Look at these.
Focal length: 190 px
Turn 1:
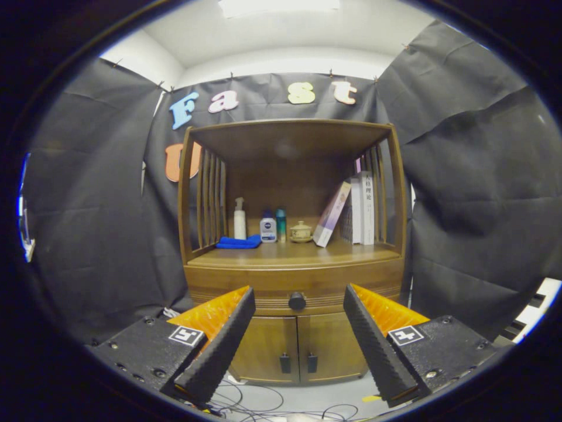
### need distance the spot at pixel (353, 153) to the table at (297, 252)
49.1 cm.

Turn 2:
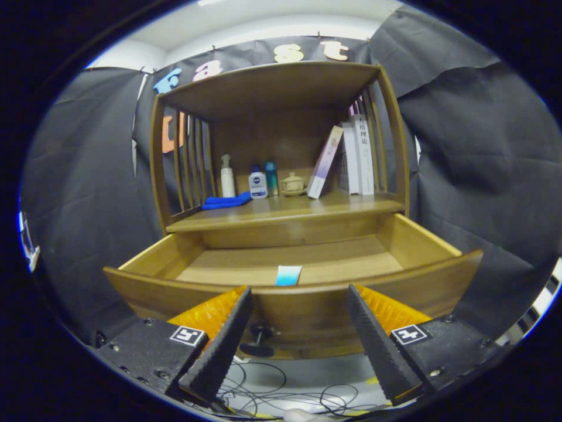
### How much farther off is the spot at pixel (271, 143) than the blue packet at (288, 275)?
31.9 cm.

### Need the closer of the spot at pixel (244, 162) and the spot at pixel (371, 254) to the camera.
The spot at pixel (371, 254).

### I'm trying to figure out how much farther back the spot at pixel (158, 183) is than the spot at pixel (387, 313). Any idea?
27.8 cm.

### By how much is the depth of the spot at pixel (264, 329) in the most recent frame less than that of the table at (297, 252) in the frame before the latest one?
41.5 cm.

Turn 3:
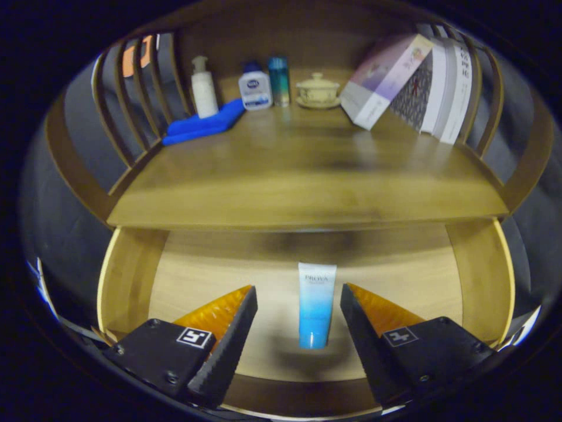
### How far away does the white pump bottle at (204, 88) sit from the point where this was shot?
27.8 cm.

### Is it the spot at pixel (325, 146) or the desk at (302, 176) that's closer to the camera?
The desk at (302, 176).

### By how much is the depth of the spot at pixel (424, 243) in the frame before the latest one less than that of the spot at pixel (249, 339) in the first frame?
16.6 cm.

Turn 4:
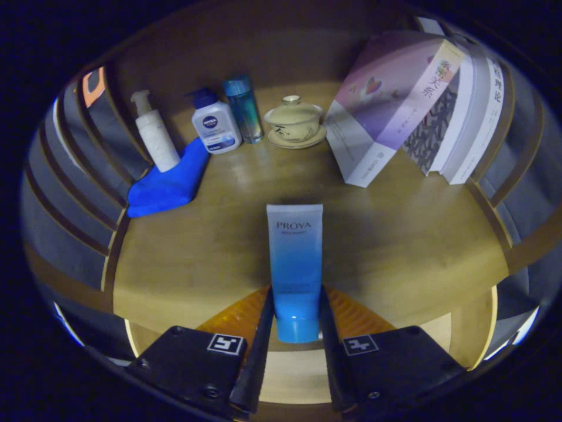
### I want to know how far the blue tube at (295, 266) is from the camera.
11.8 cm.

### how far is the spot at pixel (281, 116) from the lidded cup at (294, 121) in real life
2.1 cm.

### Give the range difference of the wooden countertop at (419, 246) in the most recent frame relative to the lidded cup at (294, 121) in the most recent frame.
-7.8 cm.

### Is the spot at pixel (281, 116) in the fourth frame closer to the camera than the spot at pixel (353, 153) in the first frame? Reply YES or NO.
YES.

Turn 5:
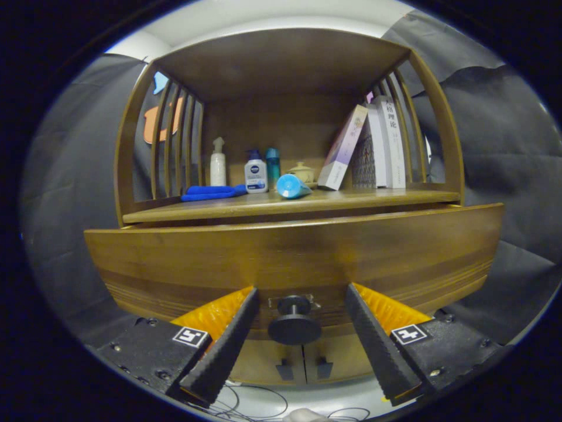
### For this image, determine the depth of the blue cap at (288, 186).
23.5 cm.

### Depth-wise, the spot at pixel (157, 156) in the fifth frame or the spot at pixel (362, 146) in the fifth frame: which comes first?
The spot at pixel (157, 156) in the fifth frame.

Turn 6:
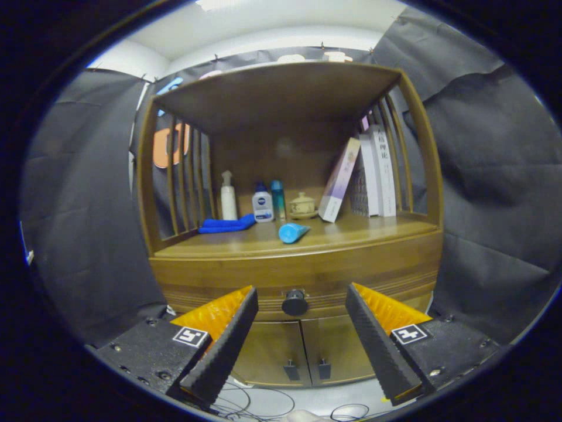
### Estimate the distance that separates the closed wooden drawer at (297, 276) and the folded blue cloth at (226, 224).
29.4 cm.

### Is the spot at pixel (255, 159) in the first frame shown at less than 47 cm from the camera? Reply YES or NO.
NO.

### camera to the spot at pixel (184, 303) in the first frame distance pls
113.3 cm.

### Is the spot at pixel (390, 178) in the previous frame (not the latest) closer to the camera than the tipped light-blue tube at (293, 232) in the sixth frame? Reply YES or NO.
NO.

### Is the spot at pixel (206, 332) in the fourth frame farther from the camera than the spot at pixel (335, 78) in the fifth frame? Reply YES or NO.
NO.

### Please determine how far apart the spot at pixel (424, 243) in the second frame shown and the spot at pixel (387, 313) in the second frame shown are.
21.7 cm.

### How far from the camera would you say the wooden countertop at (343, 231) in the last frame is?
34.1 cm.

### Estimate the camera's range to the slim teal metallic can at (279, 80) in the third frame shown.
29.1 cm.

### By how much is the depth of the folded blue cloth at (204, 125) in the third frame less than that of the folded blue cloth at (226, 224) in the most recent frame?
21.6 cm.

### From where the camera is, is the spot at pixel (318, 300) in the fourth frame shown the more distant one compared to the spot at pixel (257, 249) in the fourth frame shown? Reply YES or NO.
NO.

